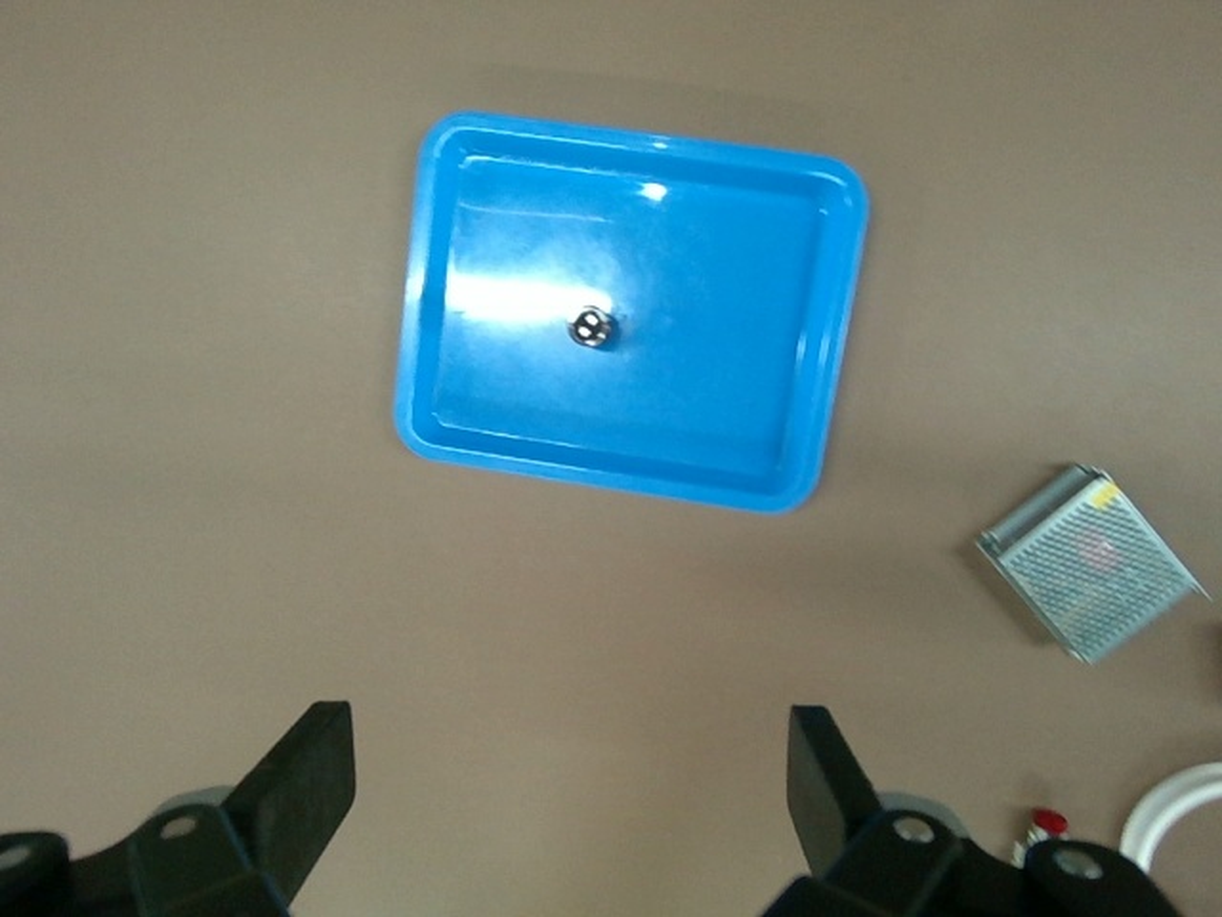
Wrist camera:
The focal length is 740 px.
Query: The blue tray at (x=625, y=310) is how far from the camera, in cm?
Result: 58.5
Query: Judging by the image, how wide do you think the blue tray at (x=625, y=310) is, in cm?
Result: 33.5
